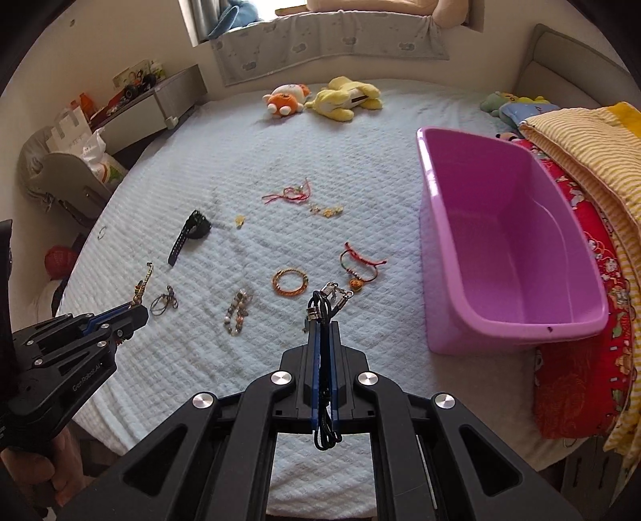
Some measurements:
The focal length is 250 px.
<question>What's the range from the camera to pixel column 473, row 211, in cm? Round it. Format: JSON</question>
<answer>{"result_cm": 45}</answer>
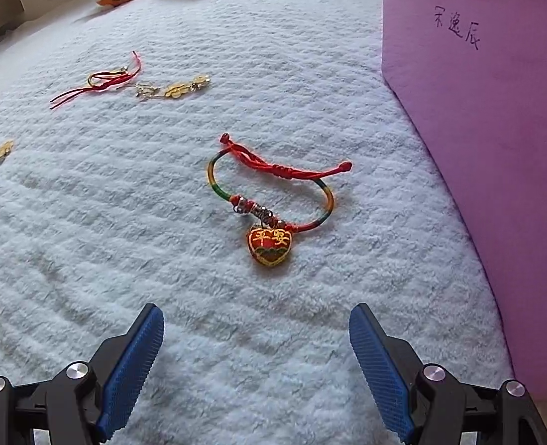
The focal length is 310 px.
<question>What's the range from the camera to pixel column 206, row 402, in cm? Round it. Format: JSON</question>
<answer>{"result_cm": 11}</answer>
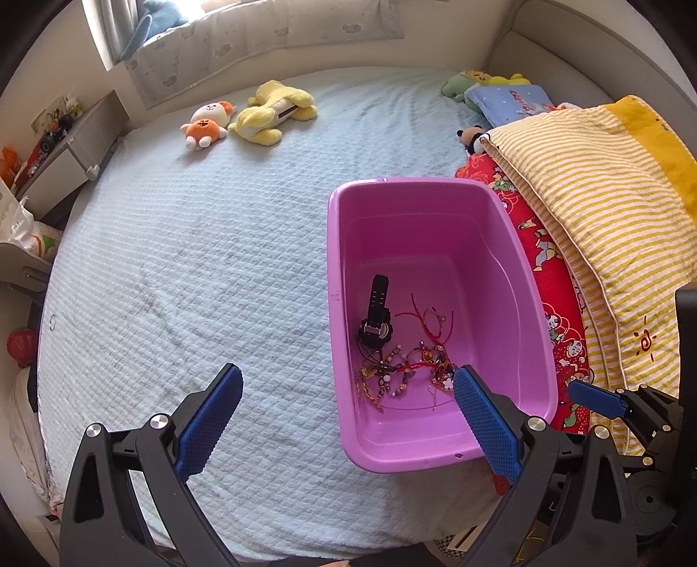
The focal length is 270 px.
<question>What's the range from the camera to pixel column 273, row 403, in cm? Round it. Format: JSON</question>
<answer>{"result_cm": 41}</answer>
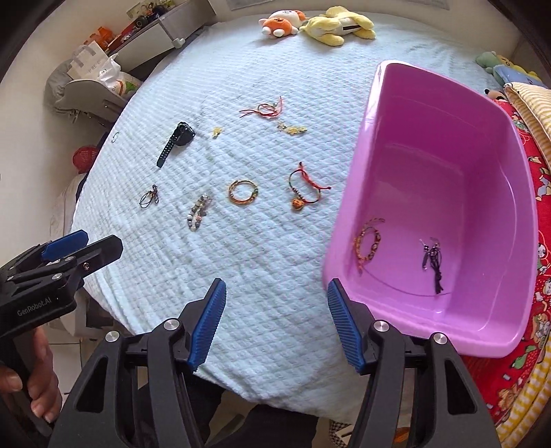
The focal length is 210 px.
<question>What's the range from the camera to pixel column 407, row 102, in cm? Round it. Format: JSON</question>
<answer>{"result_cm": 25}</answer>
